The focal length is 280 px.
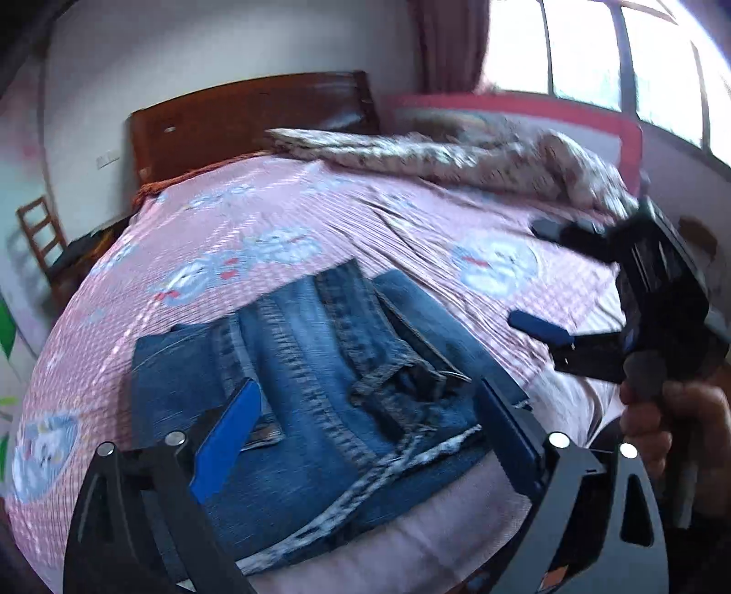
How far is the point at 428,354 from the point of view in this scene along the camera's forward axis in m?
0.21

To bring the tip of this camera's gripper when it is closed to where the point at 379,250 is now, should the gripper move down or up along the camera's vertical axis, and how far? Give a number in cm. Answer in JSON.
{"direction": "up", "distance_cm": 11.5}

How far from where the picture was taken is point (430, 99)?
1.51m

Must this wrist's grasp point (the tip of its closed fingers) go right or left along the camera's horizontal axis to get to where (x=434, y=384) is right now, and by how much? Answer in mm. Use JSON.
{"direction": "right", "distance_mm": 49}

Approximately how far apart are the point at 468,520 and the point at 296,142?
5.192 feet

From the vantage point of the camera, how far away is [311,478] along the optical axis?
148mm

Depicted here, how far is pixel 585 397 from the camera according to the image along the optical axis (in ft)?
0.63

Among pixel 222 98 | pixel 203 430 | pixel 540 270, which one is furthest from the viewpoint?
pixel 222 98

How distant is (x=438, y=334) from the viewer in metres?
0.24

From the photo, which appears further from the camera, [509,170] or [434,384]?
[509,170]

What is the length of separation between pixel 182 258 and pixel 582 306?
65.2cm

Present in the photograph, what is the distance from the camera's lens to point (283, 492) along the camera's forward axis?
141 mm

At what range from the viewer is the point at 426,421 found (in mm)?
172

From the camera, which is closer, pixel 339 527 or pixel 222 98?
pixel 339 527

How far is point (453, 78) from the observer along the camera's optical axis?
1.74 meters

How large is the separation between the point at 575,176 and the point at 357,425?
2.337 ft

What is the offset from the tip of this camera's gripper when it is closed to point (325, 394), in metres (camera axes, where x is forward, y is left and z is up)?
(0.062, 0.028, -0.028)

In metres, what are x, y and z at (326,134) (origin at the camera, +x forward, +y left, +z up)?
(1.382, 0.222, 0.983)

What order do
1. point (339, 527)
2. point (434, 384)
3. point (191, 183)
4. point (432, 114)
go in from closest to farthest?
1. point (339, 527)
2. point (434, 384)
3. point (191, 183)
4. point (432, 114)

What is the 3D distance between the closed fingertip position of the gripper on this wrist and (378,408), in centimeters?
6.3

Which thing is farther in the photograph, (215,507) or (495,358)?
(495,358)

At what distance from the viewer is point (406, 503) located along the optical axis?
146 mm

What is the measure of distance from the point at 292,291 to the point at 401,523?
0.771ft

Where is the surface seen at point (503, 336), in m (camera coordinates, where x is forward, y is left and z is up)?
(0.258, -0.139, -0.029)

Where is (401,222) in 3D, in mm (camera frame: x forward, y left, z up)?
(470, -62, 145)

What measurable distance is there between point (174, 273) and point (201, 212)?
351 millimetres

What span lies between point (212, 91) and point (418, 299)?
1.93 metres
